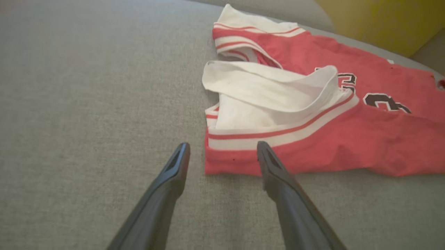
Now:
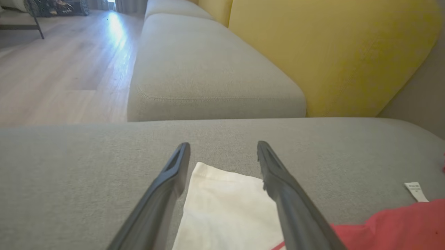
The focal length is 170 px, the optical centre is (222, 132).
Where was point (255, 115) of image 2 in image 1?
hidden
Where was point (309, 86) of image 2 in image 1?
[341, 19]
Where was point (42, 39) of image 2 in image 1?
out of view
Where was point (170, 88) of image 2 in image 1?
out of view
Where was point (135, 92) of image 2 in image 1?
out of view
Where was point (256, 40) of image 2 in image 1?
out of view
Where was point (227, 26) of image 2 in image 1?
out of view
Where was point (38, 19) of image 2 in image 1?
out of view
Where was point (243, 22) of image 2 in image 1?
out of view
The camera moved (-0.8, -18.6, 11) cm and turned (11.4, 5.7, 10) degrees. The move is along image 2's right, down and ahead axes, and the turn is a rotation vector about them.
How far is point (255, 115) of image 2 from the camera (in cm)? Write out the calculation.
In image 1: hidden, so can't triangulate
Depth by eye ≈ 50.1 cm
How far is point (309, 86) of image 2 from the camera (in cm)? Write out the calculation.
In image 1: (341, 19)
Lens distortion: too large to triangulate
Depth by eye ≈ 60.8 cm
